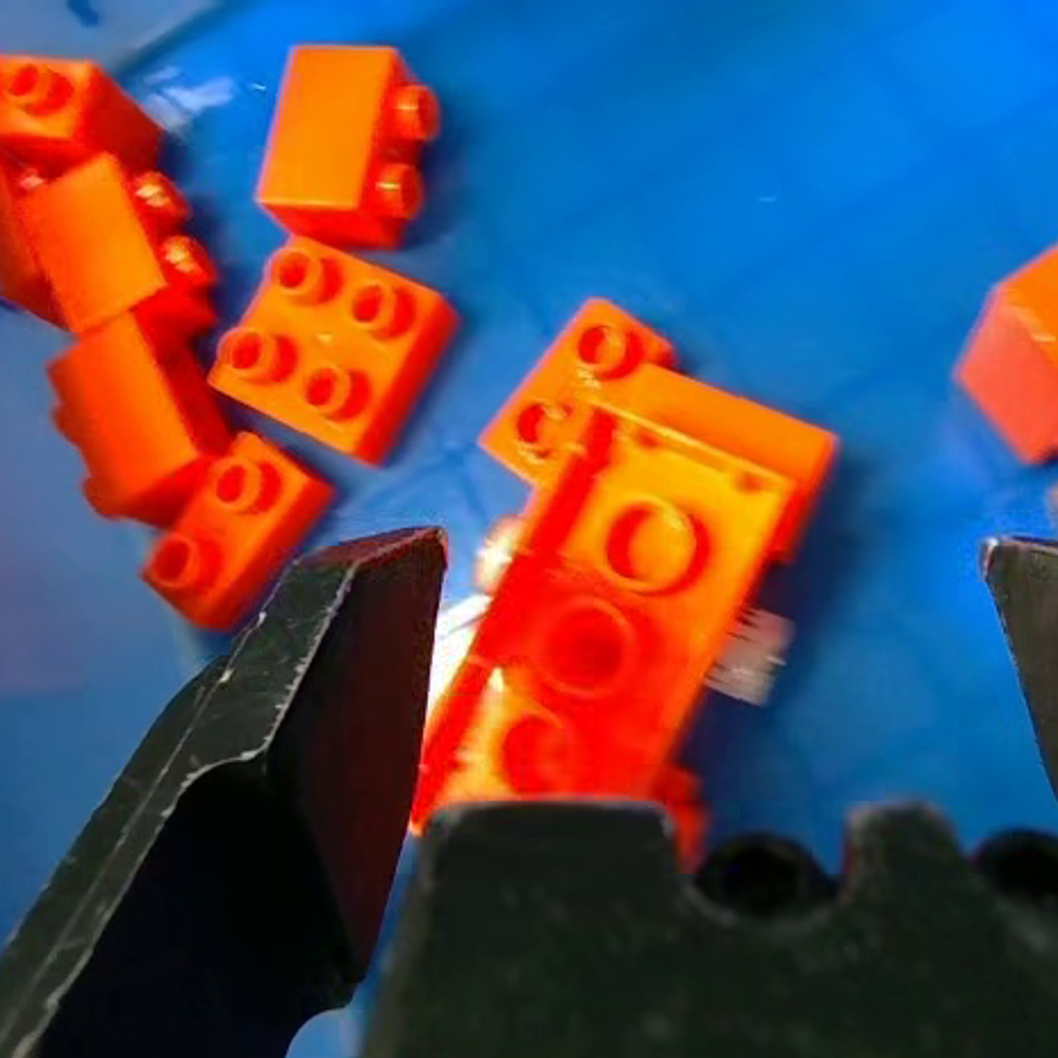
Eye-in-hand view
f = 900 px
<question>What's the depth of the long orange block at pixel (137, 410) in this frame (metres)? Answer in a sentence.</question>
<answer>The camera sees the long orange block at pixel (137, 410) at a depth of 0.15 m.</answer>
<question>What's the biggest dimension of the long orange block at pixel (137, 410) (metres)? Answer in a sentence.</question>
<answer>At its longest, the long orange block at pixel (137, 410) measures roughly 0.03 m.</answer>
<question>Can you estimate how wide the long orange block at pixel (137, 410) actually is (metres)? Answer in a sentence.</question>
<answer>The span of the long orange block at pixel (137, 410) from edge to edge is 0.02 m.</answer>
